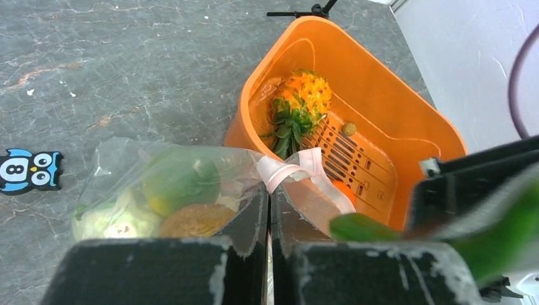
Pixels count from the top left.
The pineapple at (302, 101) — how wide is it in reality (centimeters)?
8.3 cm, roughly.
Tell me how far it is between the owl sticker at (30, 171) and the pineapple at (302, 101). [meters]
Just about 0.368 m.
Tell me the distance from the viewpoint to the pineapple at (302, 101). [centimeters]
43.1 cm, roughly.
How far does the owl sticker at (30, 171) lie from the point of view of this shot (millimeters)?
That's 328 mm.
